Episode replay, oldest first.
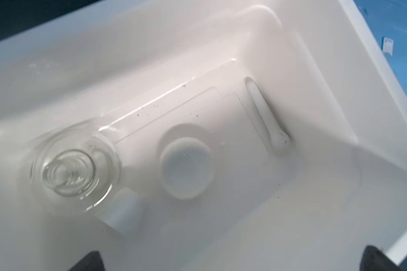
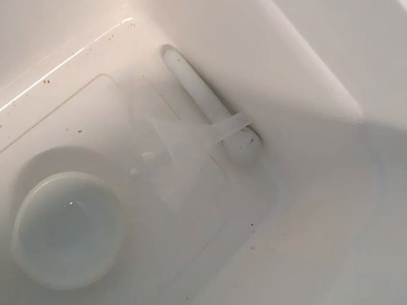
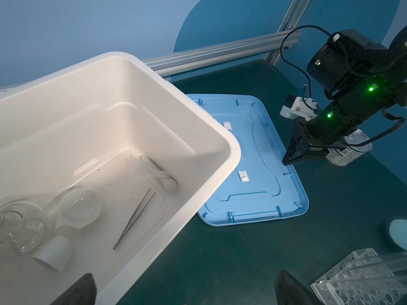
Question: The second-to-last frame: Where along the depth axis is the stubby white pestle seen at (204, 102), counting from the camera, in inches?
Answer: 11.6 inches from the camera.

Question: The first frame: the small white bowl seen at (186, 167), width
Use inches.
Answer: It measures about 2.4 inches.

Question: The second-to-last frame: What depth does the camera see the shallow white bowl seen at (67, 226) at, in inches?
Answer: 10.0 inches, roughly.

